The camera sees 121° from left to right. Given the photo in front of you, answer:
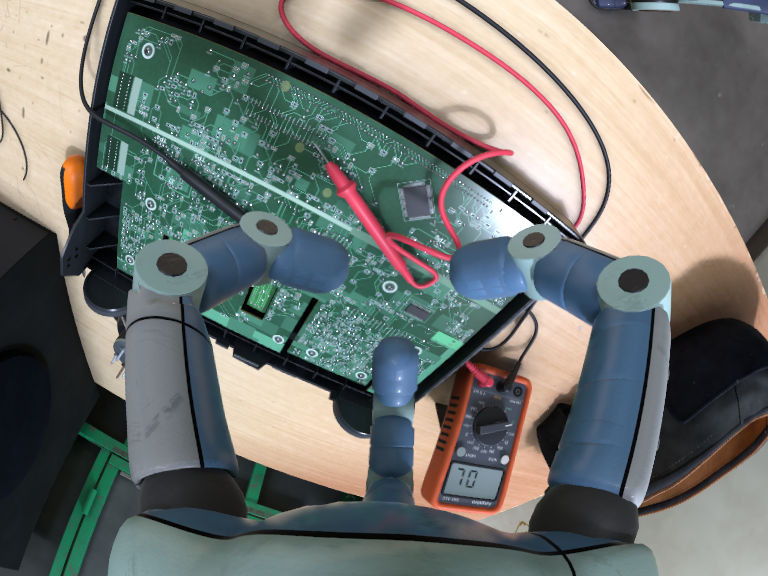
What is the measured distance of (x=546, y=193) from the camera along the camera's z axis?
9.12 inches

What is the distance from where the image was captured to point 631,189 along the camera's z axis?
0.719 ft

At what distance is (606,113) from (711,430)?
0.923ft

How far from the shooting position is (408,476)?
0.126 meters

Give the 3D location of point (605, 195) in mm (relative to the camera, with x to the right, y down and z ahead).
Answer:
(160, -67, 223)

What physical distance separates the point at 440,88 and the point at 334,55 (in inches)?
2.66

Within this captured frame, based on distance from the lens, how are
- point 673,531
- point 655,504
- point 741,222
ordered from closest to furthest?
point 655,504 → point 673,531 → point 741,222

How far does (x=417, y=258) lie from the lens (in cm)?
23.7

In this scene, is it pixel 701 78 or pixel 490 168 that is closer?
pixel 490 168

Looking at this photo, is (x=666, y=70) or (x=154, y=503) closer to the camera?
(x=154, y=503)

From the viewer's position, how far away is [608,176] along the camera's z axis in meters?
0.214

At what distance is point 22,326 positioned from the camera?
0.257 meters

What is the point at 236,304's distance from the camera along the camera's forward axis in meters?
0.285

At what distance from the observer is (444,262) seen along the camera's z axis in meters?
0.243

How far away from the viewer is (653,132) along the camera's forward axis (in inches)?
7.47

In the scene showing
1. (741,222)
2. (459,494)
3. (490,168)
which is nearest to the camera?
(490,168)

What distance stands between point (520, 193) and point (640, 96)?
11.6cm

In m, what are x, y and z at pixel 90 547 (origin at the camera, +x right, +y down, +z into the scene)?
(-0.481, 0.425, 0.346)

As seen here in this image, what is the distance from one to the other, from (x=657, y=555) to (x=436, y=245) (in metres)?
1.471

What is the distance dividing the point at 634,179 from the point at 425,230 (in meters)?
0.163

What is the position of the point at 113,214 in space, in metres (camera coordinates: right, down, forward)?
(-0.236, -0.064, 0.253)

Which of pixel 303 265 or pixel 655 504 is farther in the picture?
pixel 655 504

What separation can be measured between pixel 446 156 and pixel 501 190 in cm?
4.5
